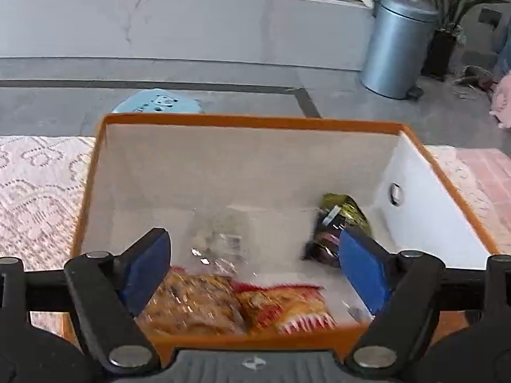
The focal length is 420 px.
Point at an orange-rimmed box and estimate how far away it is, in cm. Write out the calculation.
Position in the image: (157, 168)
Edge pixels: (283, 272), (289, 118)
Size in the image = √((289 − 283)² + (272 − 118)²) = 154 px
Physical size ≈ 14.2 cm
Depth = focal length × physical size ÷ size in the image = 420 × 14.2 ÷ 154 = 38.7 cm
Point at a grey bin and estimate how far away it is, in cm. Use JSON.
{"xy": [405, 20], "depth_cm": 146.7}
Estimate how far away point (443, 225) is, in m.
0.33
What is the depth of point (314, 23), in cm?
162.4
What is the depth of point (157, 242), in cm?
12.5
